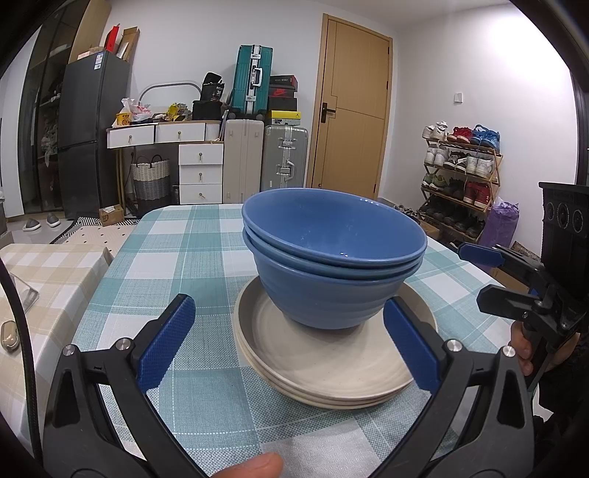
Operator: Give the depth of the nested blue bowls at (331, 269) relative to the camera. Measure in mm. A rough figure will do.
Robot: 168mm
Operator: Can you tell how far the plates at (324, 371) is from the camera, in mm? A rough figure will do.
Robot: 214mm
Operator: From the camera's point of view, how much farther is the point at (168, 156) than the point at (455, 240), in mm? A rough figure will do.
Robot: 331mm
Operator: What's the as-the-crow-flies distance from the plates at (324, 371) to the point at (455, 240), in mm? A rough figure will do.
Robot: 2376mm
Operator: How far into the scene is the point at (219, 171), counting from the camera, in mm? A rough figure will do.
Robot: 2218mm
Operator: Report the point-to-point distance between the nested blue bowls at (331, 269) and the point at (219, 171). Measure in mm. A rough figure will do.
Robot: 2280mm
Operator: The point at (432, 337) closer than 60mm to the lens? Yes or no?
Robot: no
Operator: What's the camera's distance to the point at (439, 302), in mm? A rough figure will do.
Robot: 350mm
